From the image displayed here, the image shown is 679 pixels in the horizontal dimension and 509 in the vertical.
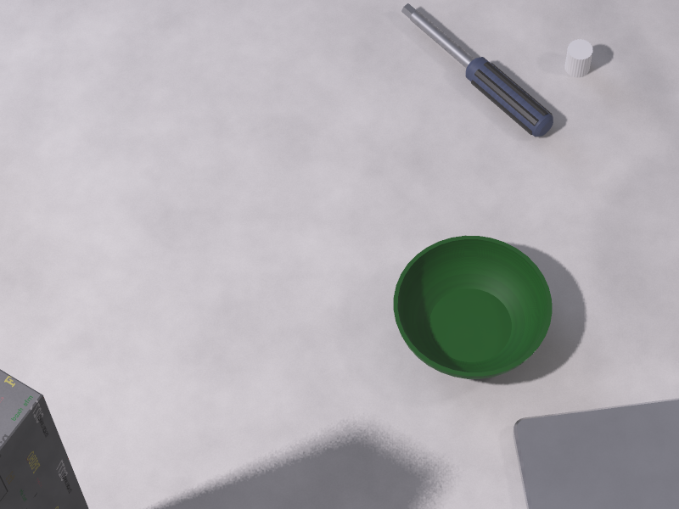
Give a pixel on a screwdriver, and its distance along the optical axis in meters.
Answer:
(490, 81), 1.318 meters

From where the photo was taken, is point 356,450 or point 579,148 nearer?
point 356,450

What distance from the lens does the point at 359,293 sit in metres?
1.256

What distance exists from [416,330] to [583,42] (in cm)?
27.1

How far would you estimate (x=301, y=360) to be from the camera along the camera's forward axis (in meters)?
1.231

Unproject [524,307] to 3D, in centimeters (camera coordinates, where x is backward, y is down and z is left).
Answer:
(-123.5, 3.7, -13.1)

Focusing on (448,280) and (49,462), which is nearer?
(49,462)

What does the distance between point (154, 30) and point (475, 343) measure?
0.367 m

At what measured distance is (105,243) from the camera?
4.197ft

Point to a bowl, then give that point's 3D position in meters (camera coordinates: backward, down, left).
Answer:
(472,306), at (-1.245, 0.037, -0.095)

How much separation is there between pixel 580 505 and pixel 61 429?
1.174 ft

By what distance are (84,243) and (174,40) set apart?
0.190m

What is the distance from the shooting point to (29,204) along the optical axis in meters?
1.297

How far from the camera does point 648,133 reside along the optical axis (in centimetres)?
131.7

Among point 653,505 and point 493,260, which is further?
point 493,260

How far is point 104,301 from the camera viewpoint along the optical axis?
4.122 feet

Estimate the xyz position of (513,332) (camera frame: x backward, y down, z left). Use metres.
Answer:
(-1.233, 0.055, -0.122)

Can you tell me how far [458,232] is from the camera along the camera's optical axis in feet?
4.196

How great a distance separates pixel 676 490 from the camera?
1166 millimetres
